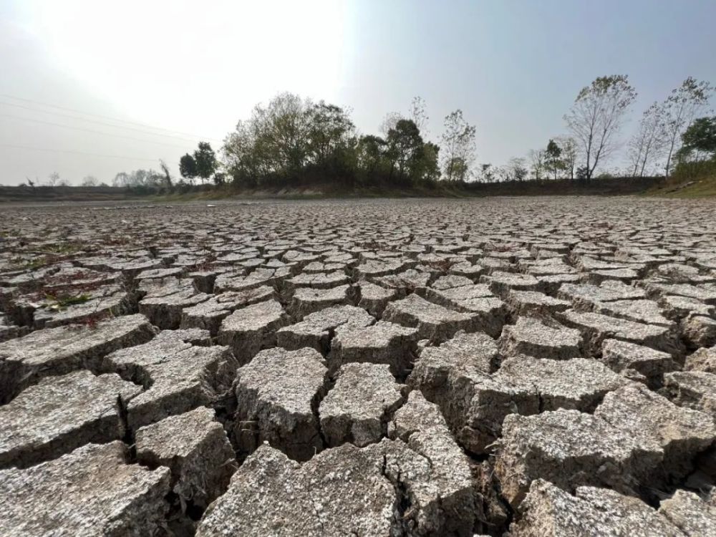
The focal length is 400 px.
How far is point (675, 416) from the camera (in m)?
0.488
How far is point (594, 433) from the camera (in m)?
0.462
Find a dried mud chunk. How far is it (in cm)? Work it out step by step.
Position in the image: (571, 454)
Endpoints: (497, 452), (662, 455)
Span in the image = √((662 - 497)² + (455 - 452)²) = 165 px
True span ≈ 18.0 cm
Distance = focal length × true span / span in the image = 400 × 18.0 / 165 = 43.6 cm
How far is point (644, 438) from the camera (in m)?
0.459
